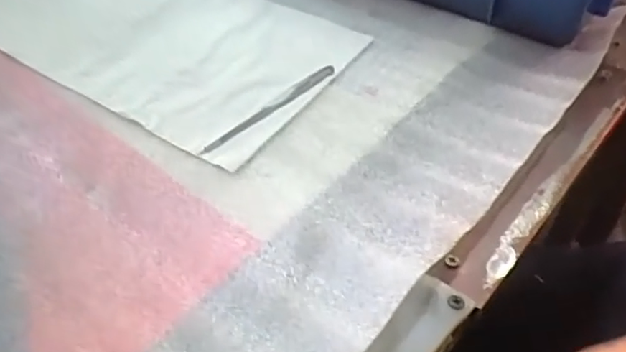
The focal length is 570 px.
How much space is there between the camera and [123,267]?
0.285 metres

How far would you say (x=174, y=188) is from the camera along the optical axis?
1.055 feet

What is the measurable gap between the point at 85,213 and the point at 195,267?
0.080 meters

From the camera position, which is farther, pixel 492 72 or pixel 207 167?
pixel 492 72

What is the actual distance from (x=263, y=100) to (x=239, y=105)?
0.016m

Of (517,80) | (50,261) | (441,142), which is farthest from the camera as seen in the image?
(517,80)

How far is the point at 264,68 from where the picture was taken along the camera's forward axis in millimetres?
398

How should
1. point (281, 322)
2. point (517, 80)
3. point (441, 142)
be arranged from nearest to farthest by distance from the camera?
1. point (281, 322)
2. point (441, 142)
3. point (517, 80)

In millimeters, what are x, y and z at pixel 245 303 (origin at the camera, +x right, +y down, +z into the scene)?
(-31, 58, 258)

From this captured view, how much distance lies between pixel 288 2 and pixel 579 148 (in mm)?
243

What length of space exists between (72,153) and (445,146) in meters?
0.224

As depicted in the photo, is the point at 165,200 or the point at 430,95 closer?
the point at 165,200

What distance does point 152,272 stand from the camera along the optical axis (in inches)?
11.04

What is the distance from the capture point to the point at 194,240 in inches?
11.50

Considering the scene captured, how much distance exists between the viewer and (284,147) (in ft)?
1.098

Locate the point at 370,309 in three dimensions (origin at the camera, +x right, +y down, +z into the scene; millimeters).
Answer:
(25, 57, 244)

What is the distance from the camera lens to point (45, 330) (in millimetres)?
260

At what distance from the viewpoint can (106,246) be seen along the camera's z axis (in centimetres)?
29.6

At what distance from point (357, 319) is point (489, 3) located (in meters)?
0.252

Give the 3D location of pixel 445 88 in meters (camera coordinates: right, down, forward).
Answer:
(0.083, -0.055, 0.357)

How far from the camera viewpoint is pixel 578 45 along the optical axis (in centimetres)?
37.9

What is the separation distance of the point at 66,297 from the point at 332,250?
0.130 meters

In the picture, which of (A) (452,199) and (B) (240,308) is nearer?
(B) (240,308)
